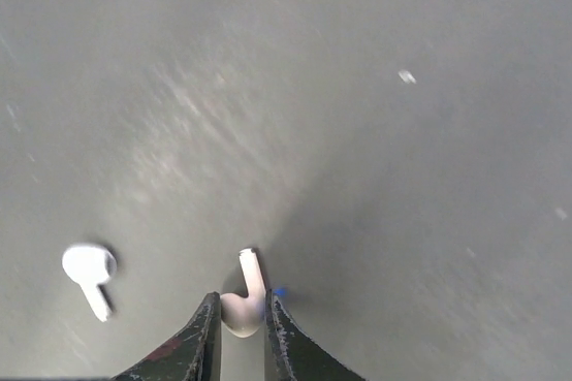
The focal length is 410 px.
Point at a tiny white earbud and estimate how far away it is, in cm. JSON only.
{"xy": [89, 264], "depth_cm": 16.2}
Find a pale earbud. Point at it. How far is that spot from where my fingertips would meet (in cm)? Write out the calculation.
Where the fingertips would meet: pixel (245, 302), depth ≈ 14.9 cm
Pale earbud: pixel (241, 311), depth ≈ 15.0 cm
Ahead = object depth − fingertip depth = 15.0 − 14.9 = 0.1 cm
Right of the fingertips ≈ -0.2 cm
Down from the fingertips ≈ 0.4 cm
Total distance = √(ahead² + right² + down²) = √(0.1² + (-0.2)² + 0.4²) = 0.5 cm
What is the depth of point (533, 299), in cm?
12.9
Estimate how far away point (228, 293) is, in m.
0.155
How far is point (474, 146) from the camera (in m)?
0.126
